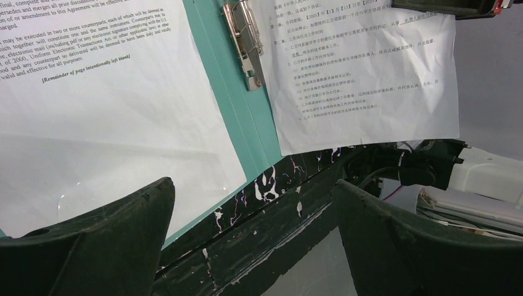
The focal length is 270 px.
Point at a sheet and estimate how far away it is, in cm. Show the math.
Position in the image: (358, 67)
Edges: (265, 77), (454, 70)
Span in the image = sqrt((454 - 265)^2 + (77 - 70)^2) = 189 px
Physical span: about 20.9 cm
Depth = focal length * physical span / span in the image = 270 * 20.9 / 189 = 29.9 cm
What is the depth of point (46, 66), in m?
0.20
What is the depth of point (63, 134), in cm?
21.2
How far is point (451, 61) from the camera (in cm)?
28.2
